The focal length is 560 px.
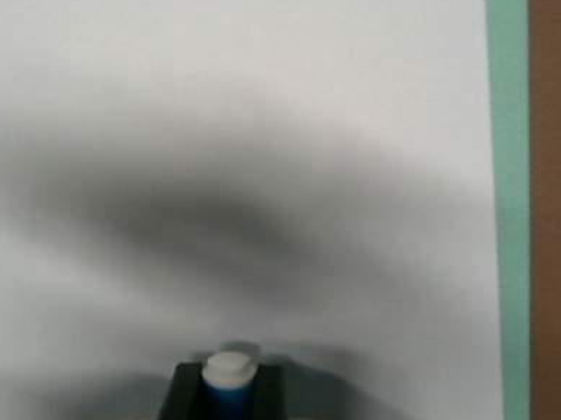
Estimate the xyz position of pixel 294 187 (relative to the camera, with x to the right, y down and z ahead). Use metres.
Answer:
(0.004, -0.007, 0.166)

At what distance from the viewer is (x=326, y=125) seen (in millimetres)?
164

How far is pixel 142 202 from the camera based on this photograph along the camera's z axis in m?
0.17

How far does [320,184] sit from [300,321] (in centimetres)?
4.3

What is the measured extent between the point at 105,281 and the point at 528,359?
0.14 meters

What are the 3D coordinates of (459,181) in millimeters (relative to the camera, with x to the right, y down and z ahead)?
(54, -9, 169)

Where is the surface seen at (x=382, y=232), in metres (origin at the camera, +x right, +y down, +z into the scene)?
(0.031, 0.007, 0.170)

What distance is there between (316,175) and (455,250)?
4.9cm

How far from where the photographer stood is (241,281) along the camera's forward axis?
17.0 cm

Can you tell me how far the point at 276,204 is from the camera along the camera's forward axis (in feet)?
0.55

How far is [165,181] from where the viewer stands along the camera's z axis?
0.16 meters

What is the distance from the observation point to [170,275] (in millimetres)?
168

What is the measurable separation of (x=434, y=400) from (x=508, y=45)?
0.368 ft

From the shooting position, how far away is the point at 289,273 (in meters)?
0.17

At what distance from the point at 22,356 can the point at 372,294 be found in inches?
4.32

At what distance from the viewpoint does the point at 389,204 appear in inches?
6.63

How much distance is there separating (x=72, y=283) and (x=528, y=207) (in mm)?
141

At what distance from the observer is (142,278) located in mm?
168
